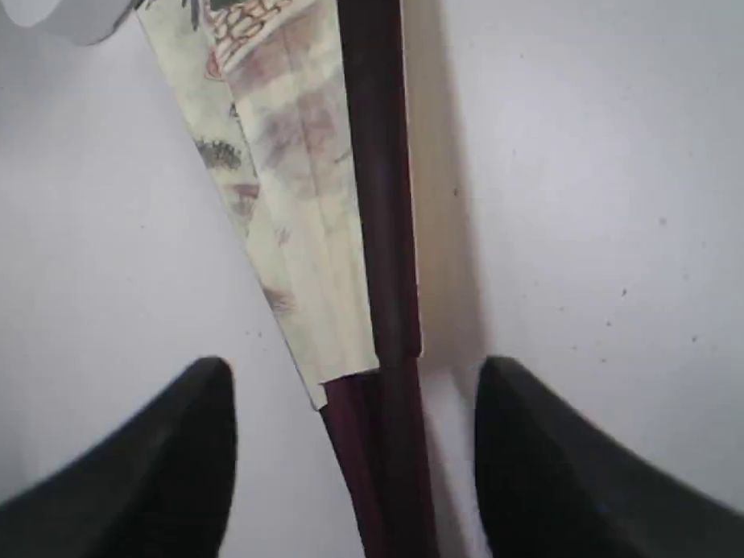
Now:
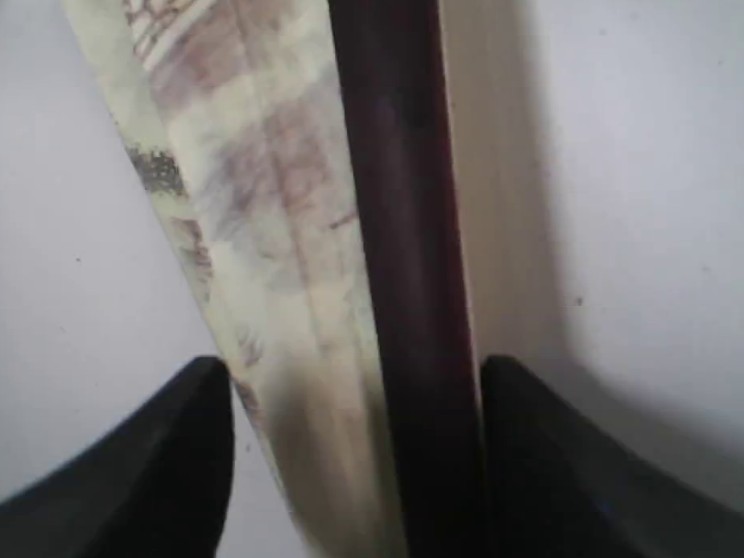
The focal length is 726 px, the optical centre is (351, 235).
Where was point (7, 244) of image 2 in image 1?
[81, 229]
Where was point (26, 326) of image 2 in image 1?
[92, 289]
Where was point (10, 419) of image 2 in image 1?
[70, 367]
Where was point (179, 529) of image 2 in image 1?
on the gripper
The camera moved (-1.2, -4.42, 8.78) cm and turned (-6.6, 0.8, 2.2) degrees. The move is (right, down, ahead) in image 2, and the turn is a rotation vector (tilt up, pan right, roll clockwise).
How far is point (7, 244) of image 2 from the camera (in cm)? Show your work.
In image 1: (81, 229)
Lens distortion: small
Without the rotation = (81, 229) rotated by (6.6, -0.8, -2.2) degrees = (66, 155)
Disparity in y = 155 - 244 = -89 px
Pixels from centre = 155 - 235 = -80 px
Depth = (focal length · move down - pixels from centre · move ahead) / disparity = (726 · (-4.42) - (-80) · 8.78) / (-89) = (-3208.92 - (-702.4)) / (-89) = -2506.52 / (-89) = 28.2 cm
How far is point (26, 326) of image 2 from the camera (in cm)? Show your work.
In image 1: (92, 289)
Lens distortion: small
Without the rotation = (92, 289) rotated by (6.6, -0.8, -2.2) degrees = (82, 215)
Disparity in y = 215 - 326 = -111 px
Pixels from centre = 215 - 235 = -20 px
Depth = (focal length · move down - pixels from centre · move ahead) / disparity = (726 · (-4.42) - (-20) · 8.78) / (-111) = (-3208.92 - (-175.6)) / (-111) = -3033.32 / (-111) = 27.3 cm
